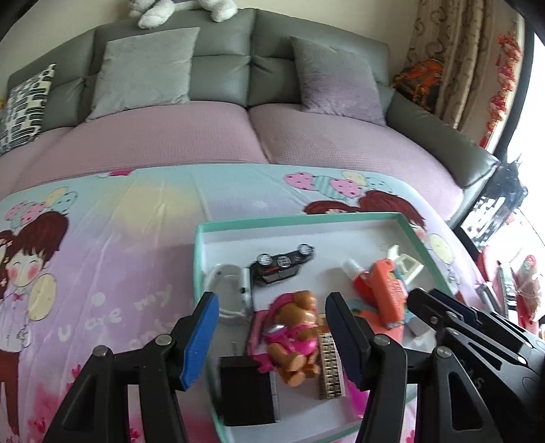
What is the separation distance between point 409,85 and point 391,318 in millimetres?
1442

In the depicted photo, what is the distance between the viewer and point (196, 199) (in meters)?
0.308

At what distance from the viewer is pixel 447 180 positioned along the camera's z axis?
25.51 inches

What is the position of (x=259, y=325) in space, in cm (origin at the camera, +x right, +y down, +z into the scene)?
(-1.1, 8.7, 17.4)

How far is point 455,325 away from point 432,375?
63mm

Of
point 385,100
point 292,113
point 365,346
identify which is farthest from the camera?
point 385,100

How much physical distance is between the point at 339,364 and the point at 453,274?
25.7 centimetres

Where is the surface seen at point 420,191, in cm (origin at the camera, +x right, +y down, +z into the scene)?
(45.0, -10.1, 57.6)

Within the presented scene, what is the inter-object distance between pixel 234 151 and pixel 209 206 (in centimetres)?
22.0

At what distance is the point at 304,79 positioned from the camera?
75.0cm

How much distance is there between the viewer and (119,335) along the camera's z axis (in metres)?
0.158

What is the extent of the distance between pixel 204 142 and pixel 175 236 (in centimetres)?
30.0

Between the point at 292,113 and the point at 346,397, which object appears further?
the point at 292,113

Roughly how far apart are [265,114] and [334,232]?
1.994ft

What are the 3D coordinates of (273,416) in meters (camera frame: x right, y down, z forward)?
(0.001, 0.137, 0.115)

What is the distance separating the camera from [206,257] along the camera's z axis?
0.784 feet

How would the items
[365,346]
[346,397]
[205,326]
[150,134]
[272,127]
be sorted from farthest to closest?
[272,127], [150,134], [346,397], [205,326], [365,346]

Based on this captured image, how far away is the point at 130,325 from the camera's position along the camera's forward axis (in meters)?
0.170

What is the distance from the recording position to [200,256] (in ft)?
0.720

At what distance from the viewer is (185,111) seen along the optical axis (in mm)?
616

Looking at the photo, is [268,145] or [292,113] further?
[292,113]

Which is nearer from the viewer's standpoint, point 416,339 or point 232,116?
point 416,339

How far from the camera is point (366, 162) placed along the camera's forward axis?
53.0cm
